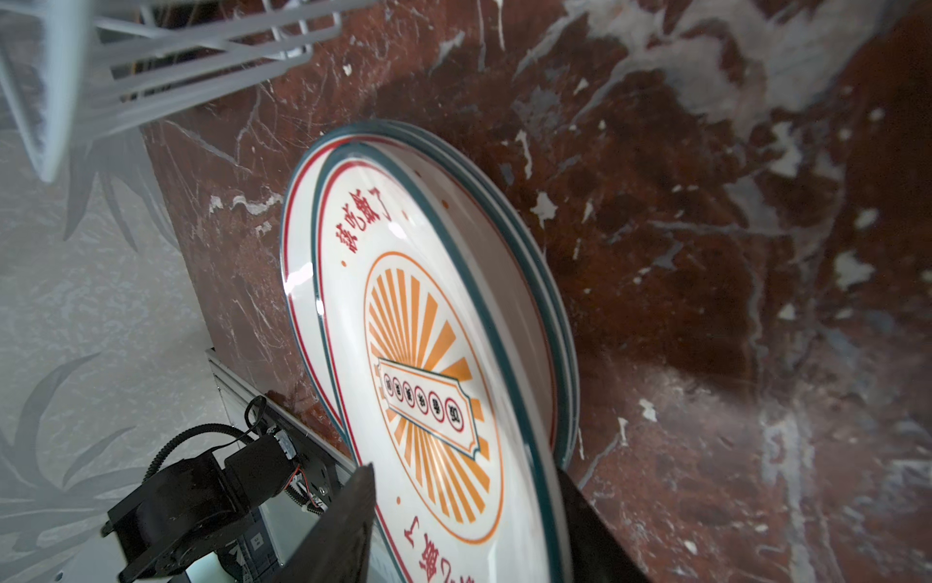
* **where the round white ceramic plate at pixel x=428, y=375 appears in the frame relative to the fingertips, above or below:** above
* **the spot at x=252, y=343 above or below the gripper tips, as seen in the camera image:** above
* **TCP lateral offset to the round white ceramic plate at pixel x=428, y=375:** 0.9 cm left
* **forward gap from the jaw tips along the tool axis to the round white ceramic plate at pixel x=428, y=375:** 4.5 cm
